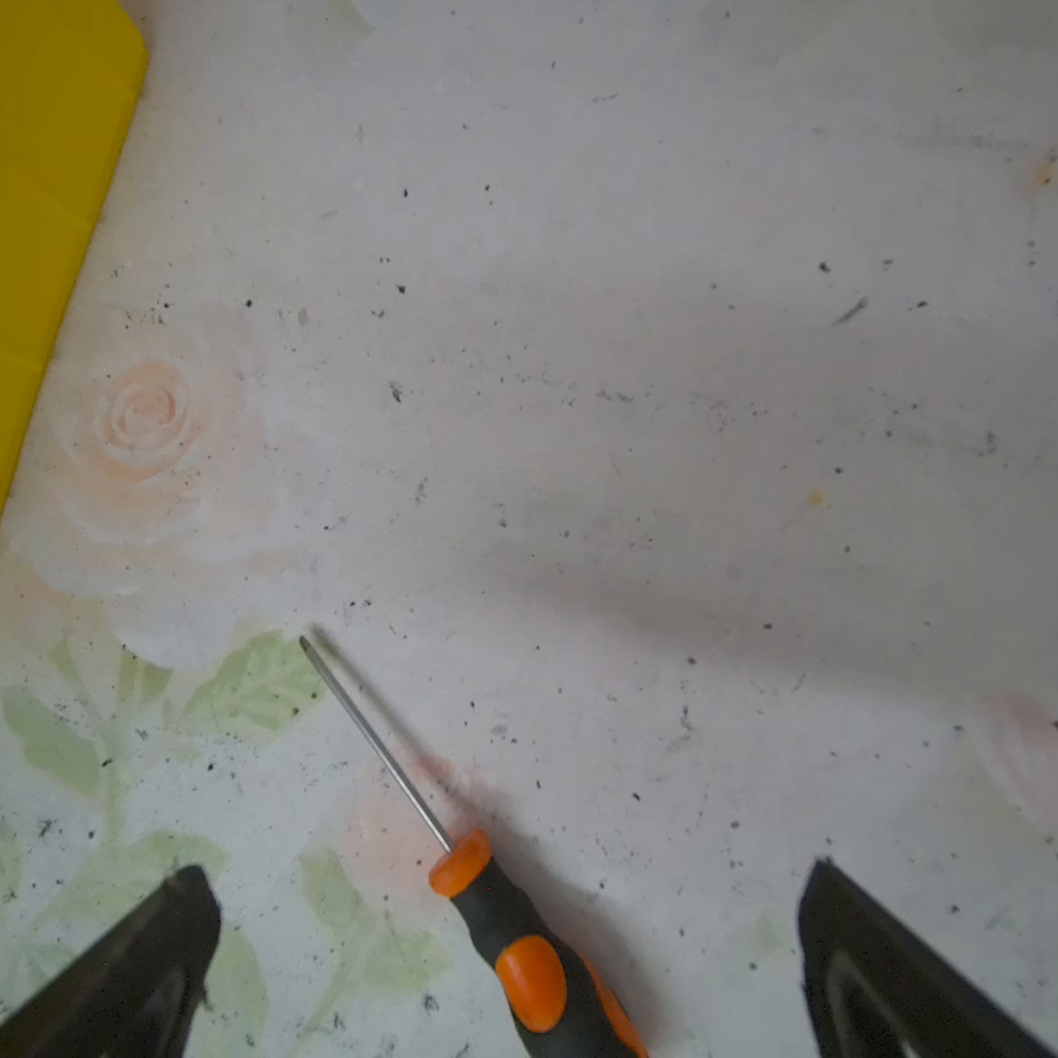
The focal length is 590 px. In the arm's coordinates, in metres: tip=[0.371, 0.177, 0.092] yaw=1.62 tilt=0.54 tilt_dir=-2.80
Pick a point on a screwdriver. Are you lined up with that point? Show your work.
Screwdriver: pixel (570, 1019)
Spot straight below the gripper: (546, 751)
Error right in the picture ≈ 0.007 m
Error up in the picture ≈ -0.056 m
Picture right, in the arm's axes = (cos(yaw), sin(yaw)) = (cos(1.62), sin(1.62)) = (-0.049, 0.999)
Picture up, in the arm's axes = (-sin(yaw), cos(yaw)) = (-0.999, -0.049)
Move = error right × picture right + error up × picture up = 0.007 × (-0.049, 0.999) + (-0.056) × (-0.999, -0.049) = (0.056, 0.010) m
Target = tip + move = (0.371, 0.177) + (0.056, 0.010) = (0.427, 0.187) m
Distance to move = √(0.056² + 0.010²) = 0.057 m
Lined up (within 0.02 m)? 0.057 ≥ 0.02, so no
